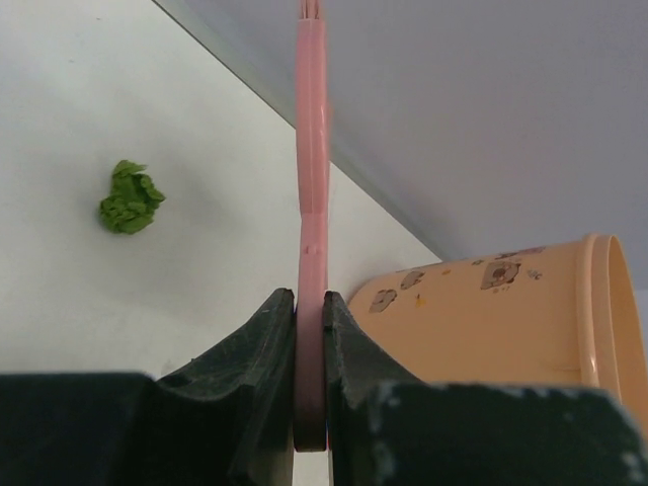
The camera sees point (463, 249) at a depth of 67.0 centimetres.
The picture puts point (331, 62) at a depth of 40.0 centimetres.
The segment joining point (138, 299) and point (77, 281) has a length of 4.1 centimetres.
